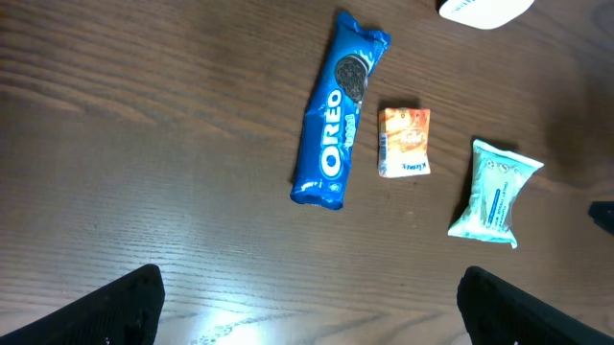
(1) Estimate the orange packet's real width, not how big it looks in the image. A rough figure will do.
Solution: 52mm
(2) Give the 3D distance separating the blue Oreo pack at (361, 44) and the orange packet at (404, 123). A rough figure will do.
Solution: 92mm
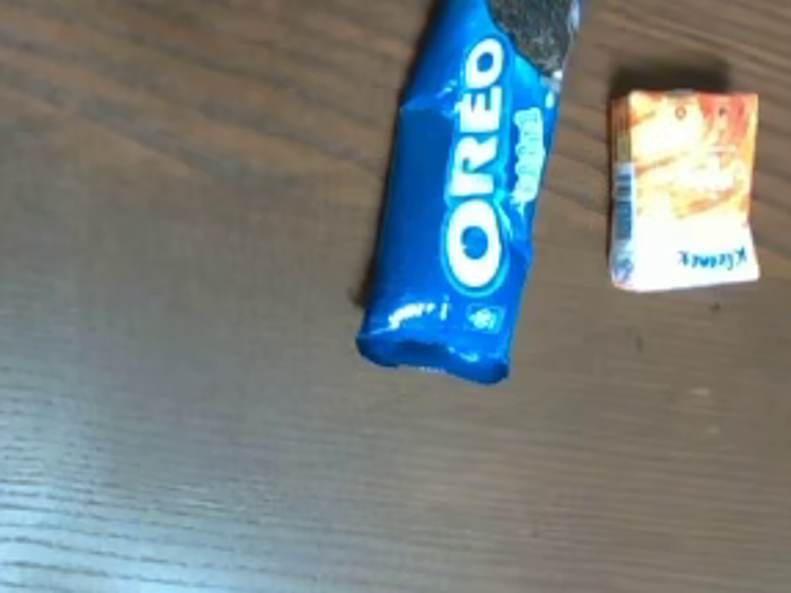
(3) Give the 3D distance separating the barcode at (621, 169) and the orange packet at (684, 133). A rough figure will do.
Solution: 26mm
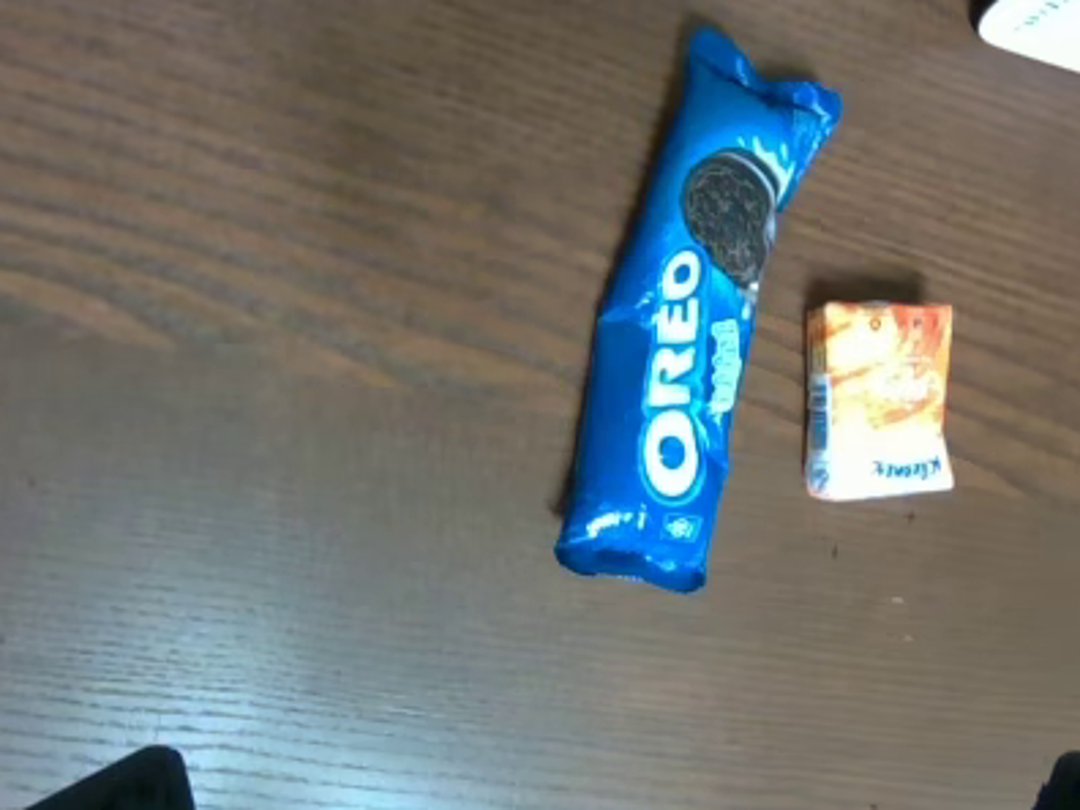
(4) Give the 3D distance separating the blue Oreo pack at (751, 129) and the orange packet at (879, 345). A rough figure will do.
Solution: 91mm
